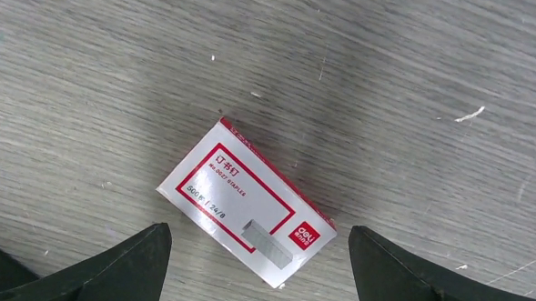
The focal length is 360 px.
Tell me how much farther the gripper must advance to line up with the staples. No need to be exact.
About 1 cm.
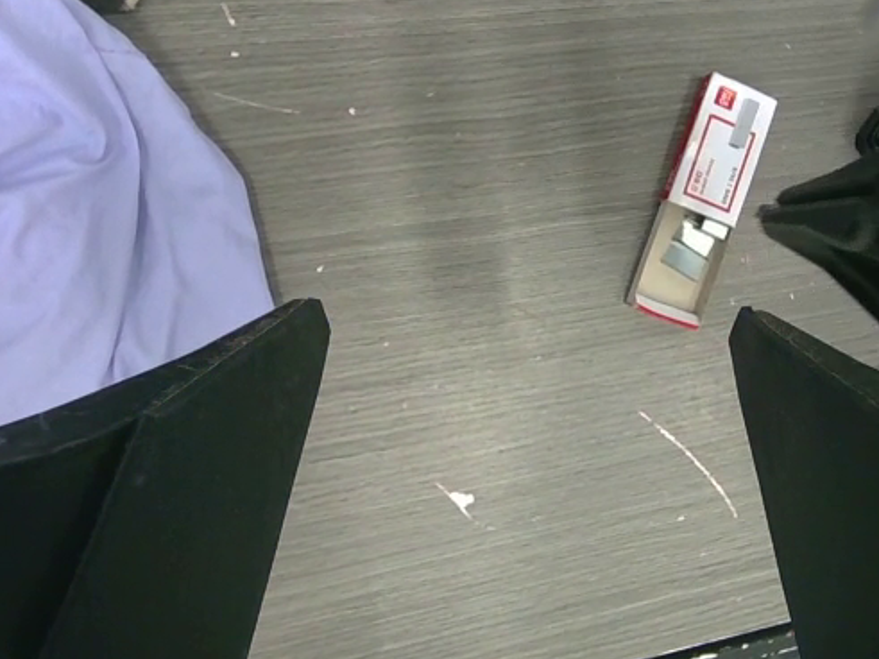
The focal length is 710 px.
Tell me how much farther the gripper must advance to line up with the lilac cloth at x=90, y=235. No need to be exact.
About 9 cm.
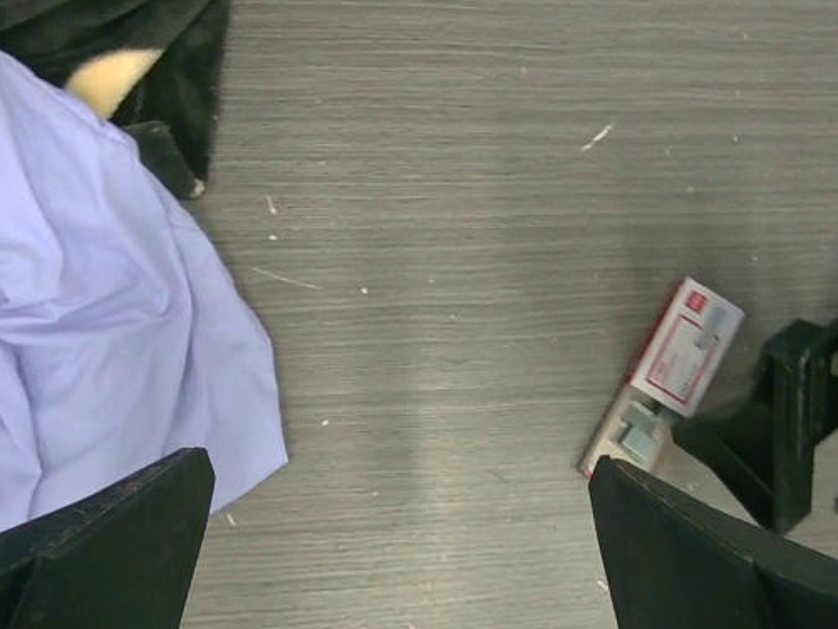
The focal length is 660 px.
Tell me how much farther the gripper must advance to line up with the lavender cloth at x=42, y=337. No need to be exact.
About 11 cm.
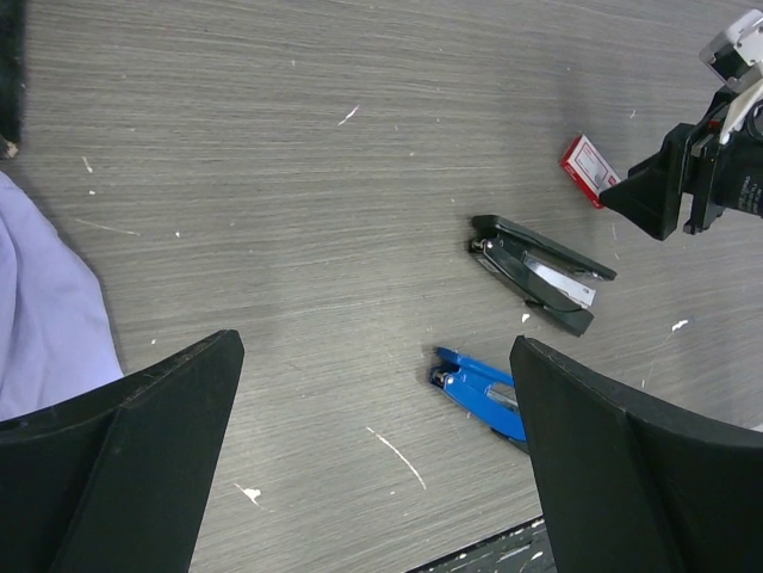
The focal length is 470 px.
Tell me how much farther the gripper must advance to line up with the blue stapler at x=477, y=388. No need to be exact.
About 10 cm.
